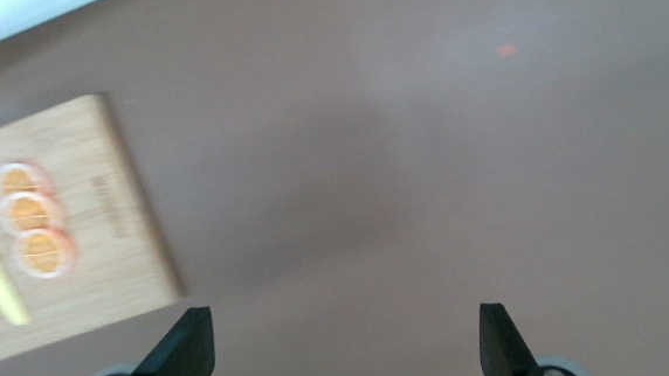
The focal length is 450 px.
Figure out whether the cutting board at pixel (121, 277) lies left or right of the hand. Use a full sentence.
Horizontally, the cutting board is offset from the gripper to the left.

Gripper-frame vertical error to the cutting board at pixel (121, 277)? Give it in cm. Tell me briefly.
Shift 11.9 cm down.

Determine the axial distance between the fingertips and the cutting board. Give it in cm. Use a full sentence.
To be level with the cutting board, the gripper must still advance 31.7 cm.

